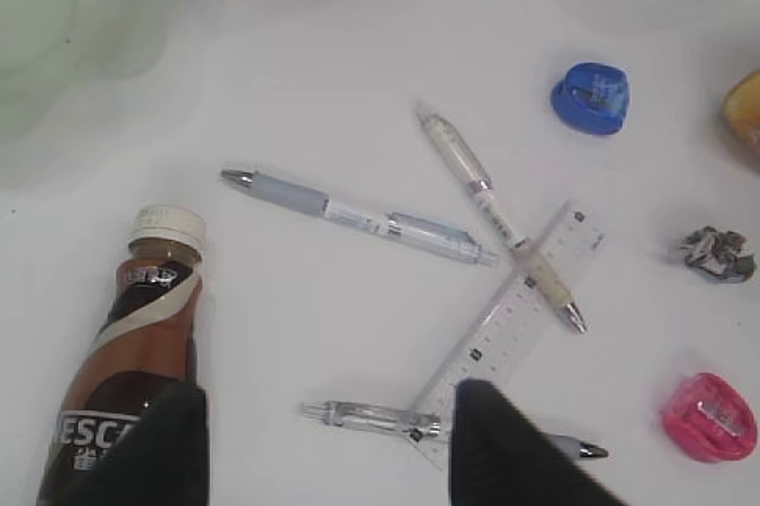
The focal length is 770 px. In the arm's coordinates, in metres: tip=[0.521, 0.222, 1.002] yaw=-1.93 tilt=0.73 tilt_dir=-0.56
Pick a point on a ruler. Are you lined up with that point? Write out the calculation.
Ruler: pixel (516, 315)
Spot straight below the gripper: (229, 486)
Error right in the image ≈ 0.139 m
Error up in the image ≈ 0.082 m
Image right, in the arm's axes = (cos(yaw), sin(yaw)) = (cos(-1.93), sin(-1.93)) = (-0.352, -0.936)
Image up, in the arm's axes = (-sin(yaw), cos(yaw)) = (0.936, -0.352)
Move = error right · image right + error up · image up = 0.139 · (-0.352, -0.936) + 0.082 · (0.936, -0.352) = (0.028, -0.159) m
Target = tip + move = (0.521, 0.222) + (0.028, -0.159) = (0.549, 0.063) m
Distance to move = √(0.028² + (-0.159)²) = 0.161 m
Lined up (within 0.02 m)? 0.161 ≥ 0.02, so no
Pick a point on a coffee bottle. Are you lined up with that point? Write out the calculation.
Coffee bottle: pixel (144, 346)
Spot straight below the gripper: (229, 486)
Error right in the image ≈ -0.040 m
Error up in the image ≈ 0.051 m
Image right, in the arm's axes = (cos(yaw), sin(yaw)) = (cos(-1.93), sin(-1.93)) = (-0.352, -0.936)
Image up, in the arm's axes = (-sin(yaw), cos(yaw)) = (0.936, -0.352)
Move = error right · image right + error up · image up = -0.040 · (-0.352, -0.936) + 0.051 · (0.936, -0.352) = (0.062, 0.019) m
Target = tip + move = (0.521, 0.222) + (0.062, 0.019) = (0.583, 0.241) m
Distance to move = √(0.062² + 0.019²) = 0.065 m
Lined up (within 0.02 m)? 0.065 ≥ 0.02, so no
